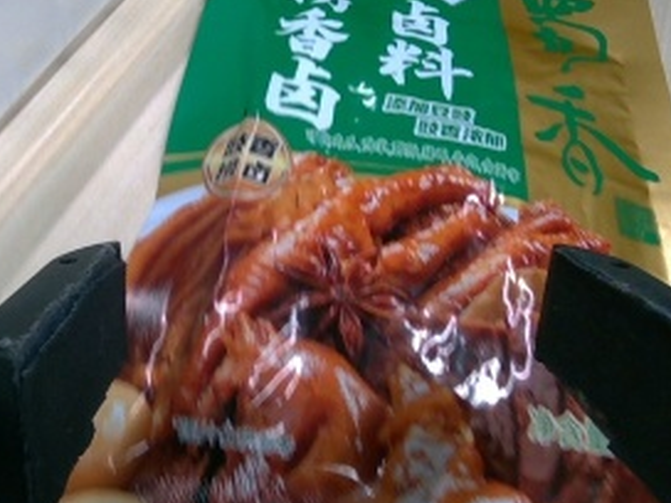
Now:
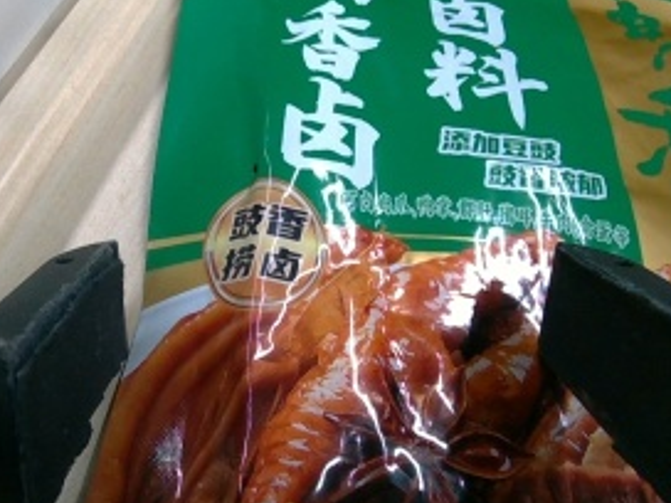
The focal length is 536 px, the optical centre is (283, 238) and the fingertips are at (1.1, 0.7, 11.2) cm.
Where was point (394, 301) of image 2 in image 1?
[336, 202]
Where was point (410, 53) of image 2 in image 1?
[371, 45]
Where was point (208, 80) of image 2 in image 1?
[220, 49]
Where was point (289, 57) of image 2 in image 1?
[279, 43]
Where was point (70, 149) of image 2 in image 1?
[117, 92]
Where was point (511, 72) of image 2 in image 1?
[447, 63]
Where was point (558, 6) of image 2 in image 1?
[493, 23]
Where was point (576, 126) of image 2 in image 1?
[490, 102]
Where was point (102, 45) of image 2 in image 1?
[146, 25]
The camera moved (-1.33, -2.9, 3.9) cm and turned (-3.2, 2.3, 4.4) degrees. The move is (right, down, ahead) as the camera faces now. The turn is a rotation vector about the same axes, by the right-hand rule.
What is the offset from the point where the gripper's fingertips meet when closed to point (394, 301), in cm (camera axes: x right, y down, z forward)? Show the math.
In image 1: (336, 202)
Lens distortion: small
With the camera's turn undone = (336, 202) rotated by (3.2, -2.3, -4.4) degrees = (311, 169)
Shift in y = 169 - 301 = -132 px
Pixels from centre = 169 - 238 = -69 px
Depth = (focal length * move down - pixels from centre * move ahead) / shift = (536 * (-2.9) - (-69) * 3.9) / (-132) = (-1554.4 - (-269.1)) / (-132) = -1285.3 / (-132) = 9.7 cm
Right of the camera = (x - centre x) * depth / focal length = (394 - 283) * 9.7 / 536 = 2.0 cm
Down from the camera = (y - centre y) * depth / focal length = (301 - 238) * 9.7 / 536 = 1.1 cm
Offset = (right, down, depth) - fingertips = (2.0, 1.1, 9.7) - (1.1, 0.7, 11.2) = (0.9, 0.4, -1.5) cm
Between the fingers? yes
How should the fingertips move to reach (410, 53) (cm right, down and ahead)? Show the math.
In image 1: (371, 45)
Lens distortion: small
With the camera's turn undone = (371, 45) rotated by (3.2, -2.3, -4.4) degrees = (334, 6)
Shift in x = 334 - 410 = -76 px
Pixels from centre = 334 - 283 = 51 px
Depth = (focal length * move right - pixels from centre * move ahead) / shift = (536 * (-1.33) - 51 * 3.9) / (-76) = (-712.88 - 198.9) / (-76) = -911.78 / (-76) = 12.0 cm
Right of the camera = (x - centre x) * depth / focal length = (410 - 283) * 12.0 / 536 = 2.8 cm
Down from the camera = (y - centre y) * depth / focal length = (53 - 238) * 12.0 / 536 = -4.1 cm
Offset = (right, down, depth) - fingertips = (2.8, -4.1, 12.0) - (1.1, 0.7, 11.2) = (1.7, -4.8, 0.8) cm
Between the fingers? no
